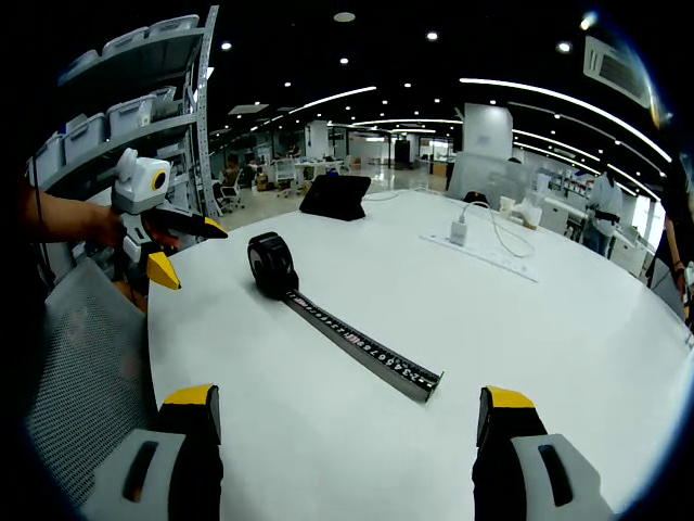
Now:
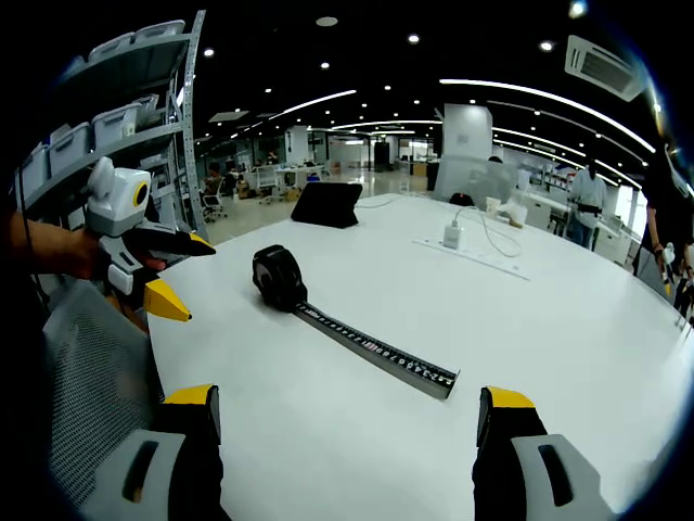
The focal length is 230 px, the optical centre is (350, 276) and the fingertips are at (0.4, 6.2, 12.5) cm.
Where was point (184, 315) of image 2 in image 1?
[175, 284]
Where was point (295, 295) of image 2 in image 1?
[286, 283]
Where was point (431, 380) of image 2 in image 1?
[410, 380]
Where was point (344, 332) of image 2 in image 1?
[328, 322]
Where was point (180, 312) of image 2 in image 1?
[171, 281]
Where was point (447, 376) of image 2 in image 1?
[429, 377]
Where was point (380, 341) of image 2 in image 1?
[362, 334]
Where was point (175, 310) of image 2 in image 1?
[167, 279]
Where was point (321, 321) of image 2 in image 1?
[308, 310]
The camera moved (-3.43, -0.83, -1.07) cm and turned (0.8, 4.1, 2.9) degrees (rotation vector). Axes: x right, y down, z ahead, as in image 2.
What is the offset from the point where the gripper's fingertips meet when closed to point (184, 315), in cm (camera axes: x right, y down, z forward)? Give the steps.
Same point in image 1: (175, 284)
Lens distortion: too large to triangulate
Depth ≈ 15.3 cm
Right of the camera ≈ -13.7 cm
Down from the camera ≈ 3.2 cm
Offset = (right, down, depth) − fingertips = (-13.7, 3.2, 15.3) − (0.4, 6.2, 12.5) = (-14.1, -3.0, 2.8) cm
Would the fingertips close on that exact spot? no
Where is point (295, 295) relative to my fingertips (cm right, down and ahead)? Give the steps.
Same point in image 1: (286, 283)
Lens distortion: small
Without the rotation = (286, 283) rotated by (-0.8, -4.1, -2.9) degrees = (268, 290)
Shift in x = 268 − 295 = -27 px
Pixels from centre = 268 − 350 = -82 px
Depth = (focal length × move right − pixels from centre × move ahead) ÷ shift = (230 × (-3.43) − (-82) × (-1.07)) ÷ (-27) = (-788.9 − 87.74) ÷ (-27) = -876.64 ÷ (-27) = 32.5 cm
Right of the camera ≈ -7.9 cm
Down from the camera ≈ 2.8 cm
Offset = (right, down, depth) − fingertips = (-7.9, 2.8, 32.5) − (0.4, 6.2, 12.5) = (-8.3, -3.4, 20.0) cm
Would the fingertips close on that exact spot? no
